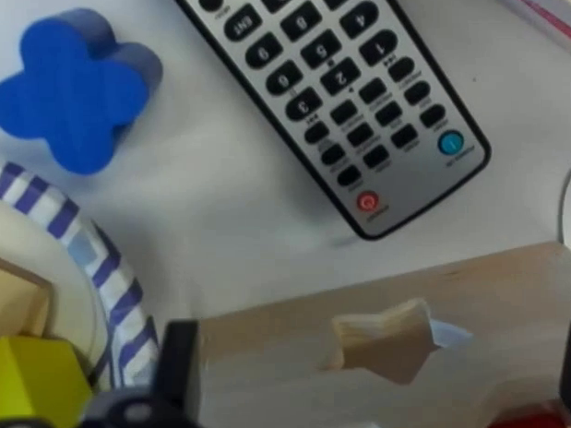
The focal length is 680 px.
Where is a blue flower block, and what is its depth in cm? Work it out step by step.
Location: (71, 91)
Opposite edges: (18, 51), (131, 123)
Size in the image = √((131 − 18)² + (123 − 51)²) = 134 px
Actual size ≈ 3.3 cm
Depth = focal length × actual size / size in the image = 680 × 3.3 / 134 = 16.7 cm
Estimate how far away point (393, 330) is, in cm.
22.4
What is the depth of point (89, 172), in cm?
18.7
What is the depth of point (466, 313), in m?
0.215
